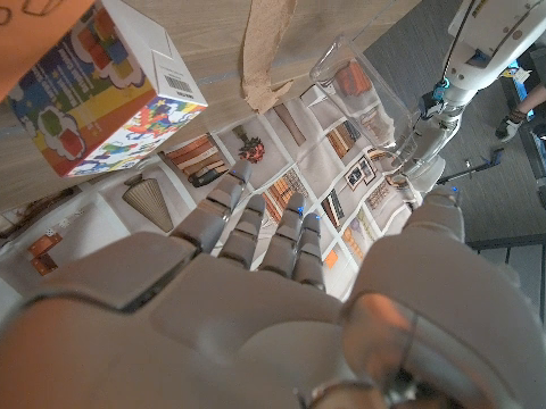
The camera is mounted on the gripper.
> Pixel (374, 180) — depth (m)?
The camera is 1.063 m from pixel (374, 180).
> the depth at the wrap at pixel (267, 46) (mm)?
Estimated at 439 mm.
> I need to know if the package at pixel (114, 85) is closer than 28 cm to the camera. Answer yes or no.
Yes.
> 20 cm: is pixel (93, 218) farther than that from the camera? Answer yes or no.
Yes.
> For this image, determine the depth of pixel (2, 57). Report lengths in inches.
That's 5.4 in.
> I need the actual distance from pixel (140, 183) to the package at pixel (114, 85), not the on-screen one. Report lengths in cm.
It comes to 42.3 cm.
